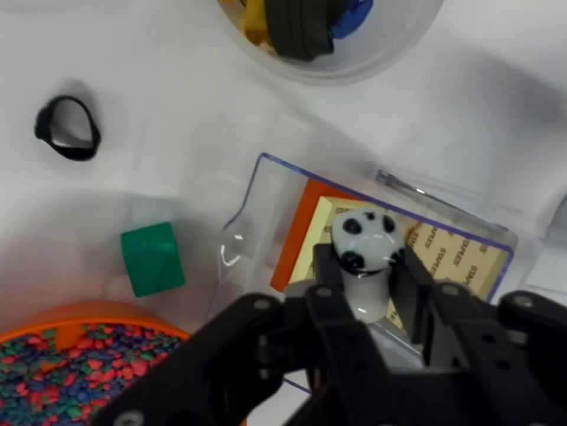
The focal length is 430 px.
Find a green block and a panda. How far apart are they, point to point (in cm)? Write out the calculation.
Green block: at (148, 243), depth: about 24.0 cm
Panda: at (366, 231), depth: about 15.9 cm
Offset across the image: about 10.6 cm
Depth offset = 24.0 - 15.9 = 8.1 cm
Distance = sqrt(offset across the image^2 + depth offset^2) = sqrt(10.6^2 + 8.1^2) = 13.3 cm
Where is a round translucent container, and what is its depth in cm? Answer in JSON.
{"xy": [394, 27], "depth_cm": 20.3}
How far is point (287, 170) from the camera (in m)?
0.28
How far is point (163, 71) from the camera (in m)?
0.23
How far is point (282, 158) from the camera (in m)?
0.28
